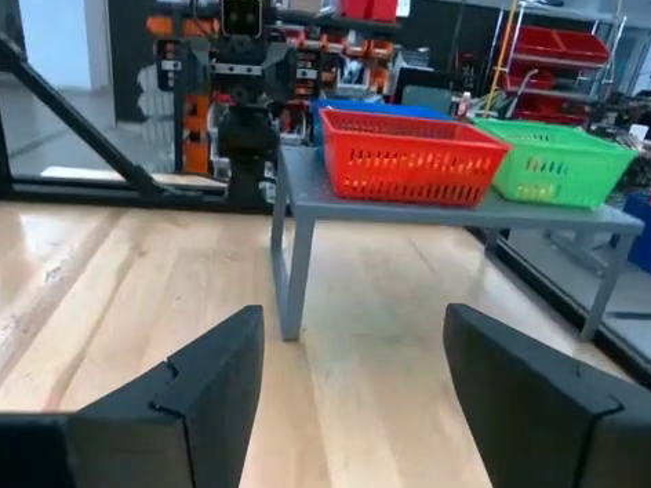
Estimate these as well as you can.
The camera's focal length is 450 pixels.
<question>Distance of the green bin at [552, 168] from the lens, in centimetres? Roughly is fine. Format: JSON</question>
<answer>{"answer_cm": 41}</answer>
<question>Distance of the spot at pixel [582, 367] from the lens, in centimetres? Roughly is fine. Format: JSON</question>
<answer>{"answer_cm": 7}</answer>
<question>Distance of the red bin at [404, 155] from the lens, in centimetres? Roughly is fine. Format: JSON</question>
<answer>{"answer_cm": 37}</answer>
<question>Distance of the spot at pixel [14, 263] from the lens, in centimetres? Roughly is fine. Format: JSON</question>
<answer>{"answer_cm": 48}</answer>
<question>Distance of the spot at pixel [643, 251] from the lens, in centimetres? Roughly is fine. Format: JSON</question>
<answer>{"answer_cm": 279}</answer>
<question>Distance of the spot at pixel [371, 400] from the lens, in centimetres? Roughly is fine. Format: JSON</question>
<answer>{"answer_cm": 35}</answer>
